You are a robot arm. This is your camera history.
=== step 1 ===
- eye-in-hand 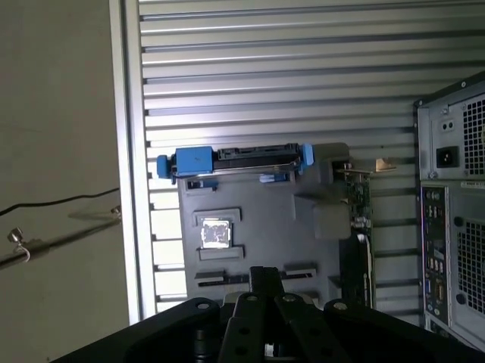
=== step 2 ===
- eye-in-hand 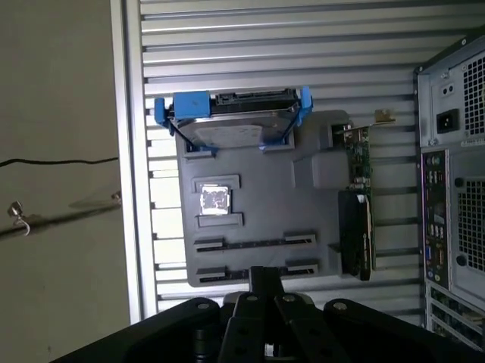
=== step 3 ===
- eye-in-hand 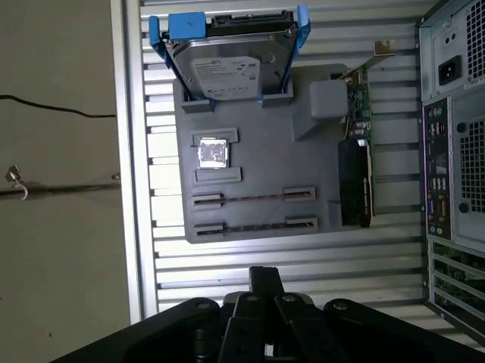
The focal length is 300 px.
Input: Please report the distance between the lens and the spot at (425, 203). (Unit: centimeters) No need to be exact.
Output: Estimated at 36 centimeters.
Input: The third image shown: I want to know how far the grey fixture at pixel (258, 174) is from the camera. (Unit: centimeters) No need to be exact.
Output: About 37 centimeters from the camera.
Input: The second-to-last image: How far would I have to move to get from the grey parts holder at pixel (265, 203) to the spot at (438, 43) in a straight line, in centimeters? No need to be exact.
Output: I get 30 centimeters.
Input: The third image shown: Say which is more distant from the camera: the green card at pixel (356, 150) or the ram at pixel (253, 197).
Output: It's the ram.
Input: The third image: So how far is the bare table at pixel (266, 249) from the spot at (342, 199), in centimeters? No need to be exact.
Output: About 11 centimeters apart.
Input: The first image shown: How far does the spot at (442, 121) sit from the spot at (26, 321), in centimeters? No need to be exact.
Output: I get 153 centimeters.
